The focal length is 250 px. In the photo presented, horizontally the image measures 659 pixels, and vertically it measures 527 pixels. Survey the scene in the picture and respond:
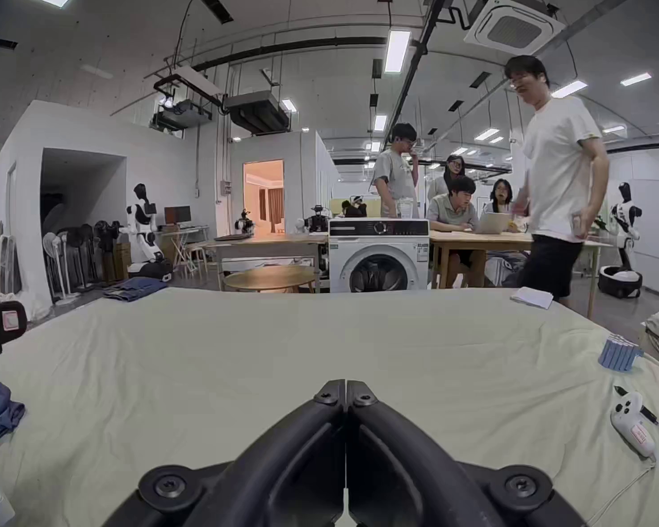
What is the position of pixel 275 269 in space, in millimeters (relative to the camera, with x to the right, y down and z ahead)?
(-460, 54, 2151)

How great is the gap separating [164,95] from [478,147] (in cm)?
938.0

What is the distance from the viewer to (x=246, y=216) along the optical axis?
12.249 feet

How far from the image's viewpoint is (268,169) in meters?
6.507

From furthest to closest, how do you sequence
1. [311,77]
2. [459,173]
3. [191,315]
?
[311,77], [459,173], [191,315]

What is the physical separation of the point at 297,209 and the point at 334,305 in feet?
18.809

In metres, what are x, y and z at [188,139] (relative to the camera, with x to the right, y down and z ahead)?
(-3.639, -3.180, 5.400)

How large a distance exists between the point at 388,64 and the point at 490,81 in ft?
16.185

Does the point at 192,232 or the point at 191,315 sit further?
the point at 192,232

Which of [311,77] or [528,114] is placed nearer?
[528,114]

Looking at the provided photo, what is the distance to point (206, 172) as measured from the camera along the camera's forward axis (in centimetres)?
559.0

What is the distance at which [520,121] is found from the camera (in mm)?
4566

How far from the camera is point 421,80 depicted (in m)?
6.130

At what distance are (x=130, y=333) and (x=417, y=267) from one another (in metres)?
1.400

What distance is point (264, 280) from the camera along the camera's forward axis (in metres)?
1.806

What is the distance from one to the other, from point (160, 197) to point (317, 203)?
382.8 cm

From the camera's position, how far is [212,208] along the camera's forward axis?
572.3 cm

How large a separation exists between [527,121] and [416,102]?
4.265 meters

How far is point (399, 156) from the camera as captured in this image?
6.448 feet

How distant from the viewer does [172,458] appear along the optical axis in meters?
0.233

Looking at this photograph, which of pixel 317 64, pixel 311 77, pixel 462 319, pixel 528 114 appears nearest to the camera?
pixel 462 319

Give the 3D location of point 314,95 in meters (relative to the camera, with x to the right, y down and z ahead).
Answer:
(-0.559, -5.560, 7.277)

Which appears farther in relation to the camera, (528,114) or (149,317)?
(528,114)
